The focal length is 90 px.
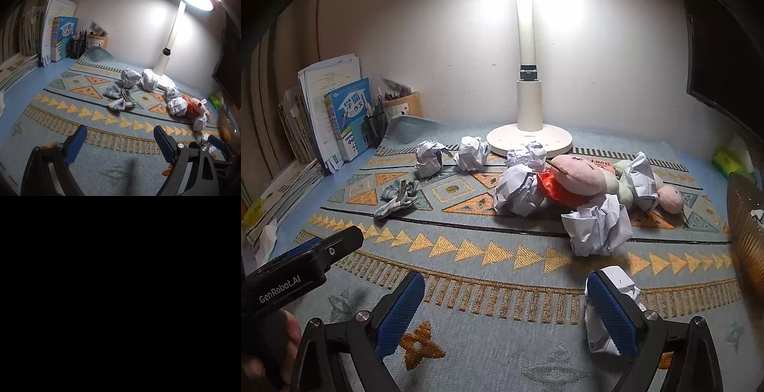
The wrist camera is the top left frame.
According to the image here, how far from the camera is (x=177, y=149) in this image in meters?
0.06

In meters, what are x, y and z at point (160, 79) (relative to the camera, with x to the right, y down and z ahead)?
(0.167, -0.089, 0.346)

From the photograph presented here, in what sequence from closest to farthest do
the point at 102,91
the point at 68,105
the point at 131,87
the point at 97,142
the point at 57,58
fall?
the point at 97,142 < the point at 68,105 < the point at 102,91 < the point at 131,87 < the point at 57,58

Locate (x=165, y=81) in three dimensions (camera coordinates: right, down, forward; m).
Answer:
(0.190, -0.081, 0.345)

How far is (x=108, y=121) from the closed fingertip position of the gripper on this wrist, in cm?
4.0

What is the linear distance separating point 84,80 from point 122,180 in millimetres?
247

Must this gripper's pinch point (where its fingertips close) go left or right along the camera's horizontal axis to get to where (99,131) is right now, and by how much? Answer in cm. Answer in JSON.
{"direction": "left", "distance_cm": 3.2}

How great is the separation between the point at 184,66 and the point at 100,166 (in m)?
0.55

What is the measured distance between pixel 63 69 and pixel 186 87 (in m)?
0.59

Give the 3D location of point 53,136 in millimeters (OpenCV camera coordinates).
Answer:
(-105, 57, 113)

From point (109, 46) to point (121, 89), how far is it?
0.28 meters

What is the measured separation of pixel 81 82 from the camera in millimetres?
236

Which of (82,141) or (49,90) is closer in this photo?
(82,141)

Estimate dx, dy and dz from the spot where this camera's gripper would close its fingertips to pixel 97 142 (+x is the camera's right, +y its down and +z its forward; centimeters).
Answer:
(-3.4, 3.0, -0.1)

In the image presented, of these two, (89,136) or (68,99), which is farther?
(68,99)

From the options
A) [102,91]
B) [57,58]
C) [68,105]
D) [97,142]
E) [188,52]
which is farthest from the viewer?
[188,52]

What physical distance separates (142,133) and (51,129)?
161 mm

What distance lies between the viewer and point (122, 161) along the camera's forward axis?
116mm

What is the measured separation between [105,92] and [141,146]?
0.14 m

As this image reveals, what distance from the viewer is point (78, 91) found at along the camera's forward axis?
0.21m

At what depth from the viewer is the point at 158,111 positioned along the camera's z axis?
217mm

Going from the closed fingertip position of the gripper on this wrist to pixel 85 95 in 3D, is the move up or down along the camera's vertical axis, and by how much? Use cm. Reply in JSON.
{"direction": "up", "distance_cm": 4.7}

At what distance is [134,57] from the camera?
0.41 metres

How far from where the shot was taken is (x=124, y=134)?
15.3 centimetres

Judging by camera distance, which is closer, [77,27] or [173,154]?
[173,154]

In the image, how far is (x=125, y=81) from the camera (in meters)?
0.24

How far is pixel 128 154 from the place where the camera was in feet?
0.41
